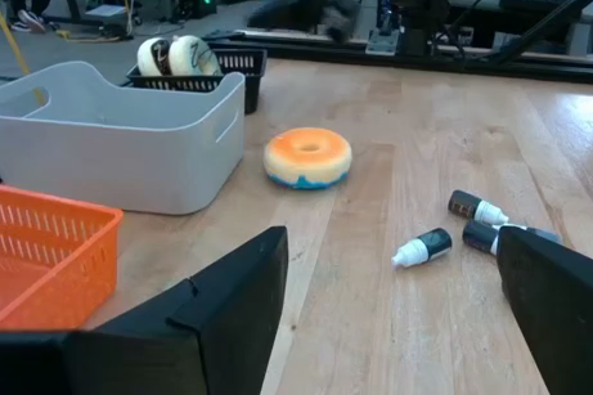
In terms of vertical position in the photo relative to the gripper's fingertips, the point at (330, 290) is further down.
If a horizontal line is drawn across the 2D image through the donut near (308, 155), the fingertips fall below it.
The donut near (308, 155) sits 0.271 m from the gripper's fingertips.
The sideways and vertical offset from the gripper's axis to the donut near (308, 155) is 0.052 m to the left and 0.062 m down.
